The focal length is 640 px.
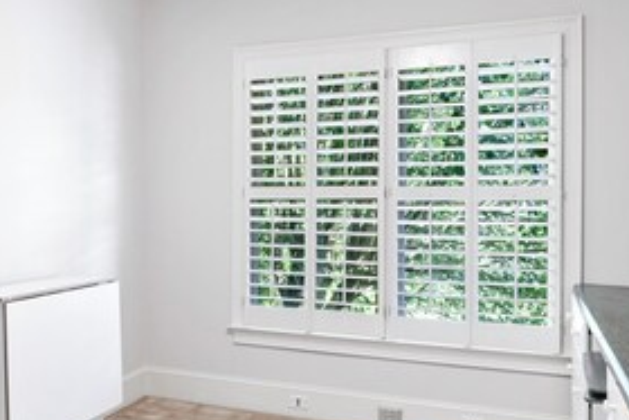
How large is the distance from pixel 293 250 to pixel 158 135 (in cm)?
117

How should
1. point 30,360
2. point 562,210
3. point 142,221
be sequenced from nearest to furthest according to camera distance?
point 30,360
point 562,210
point 142,221

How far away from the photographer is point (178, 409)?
12.7ft

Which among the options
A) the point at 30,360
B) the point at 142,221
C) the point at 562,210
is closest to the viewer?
the point at 30,360

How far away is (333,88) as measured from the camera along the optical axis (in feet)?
12.3

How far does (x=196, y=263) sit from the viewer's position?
4026mm

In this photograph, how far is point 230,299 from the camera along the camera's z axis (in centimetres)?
396

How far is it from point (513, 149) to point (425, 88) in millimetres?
555

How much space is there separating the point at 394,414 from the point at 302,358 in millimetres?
600

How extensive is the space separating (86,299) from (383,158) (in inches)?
69.6

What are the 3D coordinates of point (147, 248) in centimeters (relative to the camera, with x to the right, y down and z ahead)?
(-111, 25, 413)

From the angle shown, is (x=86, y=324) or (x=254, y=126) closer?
(x=86, y=324)

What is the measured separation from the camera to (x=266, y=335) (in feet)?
12.8

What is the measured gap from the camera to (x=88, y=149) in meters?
3.59

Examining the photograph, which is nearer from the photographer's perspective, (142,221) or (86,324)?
(86,324)

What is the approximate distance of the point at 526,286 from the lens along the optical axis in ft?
11.4

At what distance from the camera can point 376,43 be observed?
3.70m

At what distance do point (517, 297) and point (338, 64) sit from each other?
159 cm

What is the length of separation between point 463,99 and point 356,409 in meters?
1.81

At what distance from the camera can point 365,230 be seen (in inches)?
146

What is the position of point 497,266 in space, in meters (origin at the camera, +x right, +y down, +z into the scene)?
(0.92, 0.29, 3.52)

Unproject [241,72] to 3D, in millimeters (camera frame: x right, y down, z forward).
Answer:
(-466, -841, 3927)
